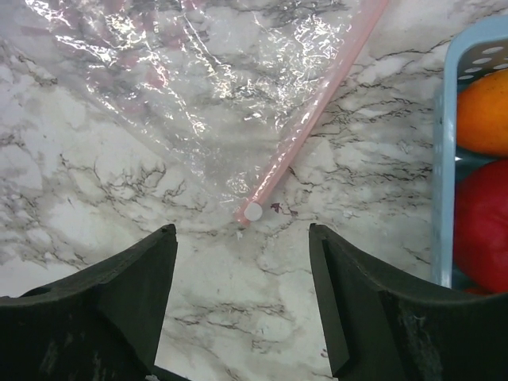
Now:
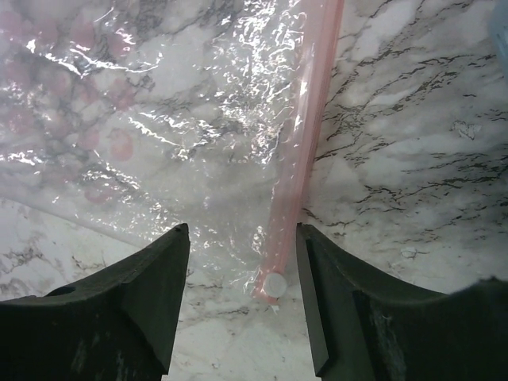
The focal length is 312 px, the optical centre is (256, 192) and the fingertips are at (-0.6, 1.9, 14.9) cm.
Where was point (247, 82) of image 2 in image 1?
[285, 67]
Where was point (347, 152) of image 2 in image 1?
[332, 137]
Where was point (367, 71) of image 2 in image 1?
[362, 91]
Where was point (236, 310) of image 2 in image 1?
[206, 232]
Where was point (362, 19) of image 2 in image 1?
[371, 58]
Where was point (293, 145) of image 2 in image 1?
[301, 122]
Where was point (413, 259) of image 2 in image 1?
[349, 219]
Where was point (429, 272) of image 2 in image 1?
[355, 230]
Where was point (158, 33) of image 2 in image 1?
[227, 5]
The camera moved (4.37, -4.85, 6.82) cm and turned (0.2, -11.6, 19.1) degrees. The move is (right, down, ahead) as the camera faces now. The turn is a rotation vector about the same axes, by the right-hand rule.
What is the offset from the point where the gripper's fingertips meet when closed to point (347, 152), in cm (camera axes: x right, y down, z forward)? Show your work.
Same point in image 1: (332, 137)
Lens distortion: small
Corrected for the turn = (332, 137) rotated by (-0.2, 11.6, -19.1) degrees = (378, 100)
Parallax in y = 100 − 152 = -52 px
Pixels from centre = 100 − 192 = -92 px
Depth = (focal length × move down − pixels from centre × move ahead) / parallax = (312 × (-4.85) − (-92) × 6.82) / (-52) = (-1513.2 − (-627.44)) / (-52) = -885.76 / (-52) = 17.0 cm
Right of the camera = (x − centre x) × depth / focal length = (347 − 256) × 17.0 / 312 = 5.0 cm
Down from the camera = (y − centre y) × depth / focal length = (152 − 192) × 17.0 / 312 = -2.2 cm
Offset = (right, down, depth) − fingertips = (5.0, -2.2, 17.0) − (-0.6, 1.9, 14.9) = (5.6, -4.1, 2.1) cm
Would closing now pinch that exact spot? no
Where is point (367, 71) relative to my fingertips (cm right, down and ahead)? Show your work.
Same point in image 1: (362, 91)
Lens distortion: small
Corrected for the turn = (362, 91) rotated by (-0.2, 11.6, -19.1) degrees = (393, 41)
Parallax in y = 41 − 71 = -30 px
Pixels from centre = 41 − 192 = -151 px
Depth = (focal length × move down − pixels from centre × move ahead) / parallax = (312 × (-4.85) − (-151) × 6.82) / (-30) = (-1513.2 − (-1029.82)) / (-30) = -483.38 / (-30) = 16.1 cm
Right of the camera = (x − centre x) × depth / focal length = (367 − 256) × 16.1 / 312 = 5.7 cm
Down from the camera = (y − centre y) × depth / focal length = (71 − 192) × 16.1 / 312 = -6.2 cm
Offset = (right, down, depth) − fingertips = (5.7, -6.2, 16.1) − (-0.6, 1.9, 14.9) = (6.3, -8.1, 1.2) cm
Would closing now pinch that exact spot? no
